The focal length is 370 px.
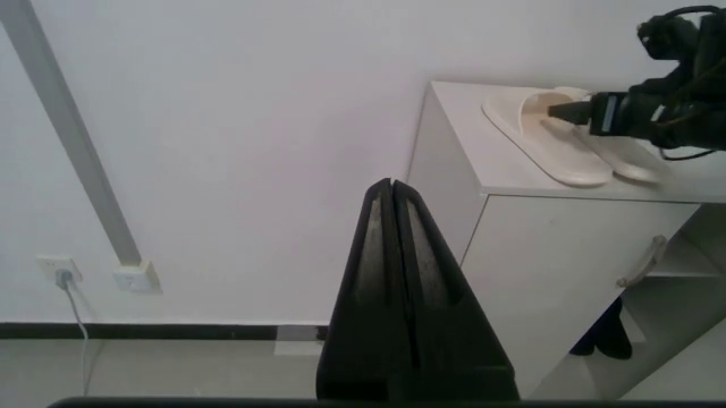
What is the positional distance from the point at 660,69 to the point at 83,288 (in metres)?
1.323

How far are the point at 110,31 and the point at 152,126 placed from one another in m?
0.156

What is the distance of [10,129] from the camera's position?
62.4 centimetres

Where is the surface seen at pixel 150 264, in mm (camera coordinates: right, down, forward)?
(-484, 130, 840)

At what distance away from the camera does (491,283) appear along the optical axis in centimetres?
49.4

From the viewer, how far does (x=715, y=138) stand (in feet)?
1.079

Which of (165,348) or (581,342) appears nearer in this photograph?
(581,342)

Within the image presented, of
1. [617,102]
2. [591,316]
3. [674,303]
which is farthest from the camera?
[674,303]

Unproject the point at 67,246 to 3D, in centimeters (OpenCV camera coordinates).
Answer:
(-64.2, 8.4, 79.4)

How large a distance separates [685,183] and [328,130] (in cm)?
52.8

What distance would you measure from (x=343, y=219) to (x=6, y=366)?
0.958 meters

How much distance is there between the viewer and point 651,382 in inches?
30.27

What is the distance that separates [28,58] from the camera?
0.553 meters

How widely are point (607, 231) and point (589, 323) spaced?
9.05 inches

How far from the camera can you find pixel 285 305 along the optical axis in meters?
0.978

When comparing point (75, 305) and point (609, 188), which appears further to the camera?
point (75, 305)

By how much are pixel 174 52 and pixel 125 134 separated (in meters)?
0.184

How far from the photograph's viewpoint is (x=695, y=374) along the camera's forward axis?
0.707 m

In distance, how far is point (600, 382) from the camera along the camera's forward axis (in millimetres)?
893

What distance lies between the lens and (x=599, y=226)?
1.460 ft

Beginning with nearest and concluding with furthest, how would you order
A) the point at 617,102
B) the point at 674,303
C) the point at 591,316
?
the point at 617,102, the point at 591,316, the point at 674,303

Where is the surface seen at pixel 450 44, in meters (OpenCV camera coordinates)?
(0.151, -0.273, 0.606)
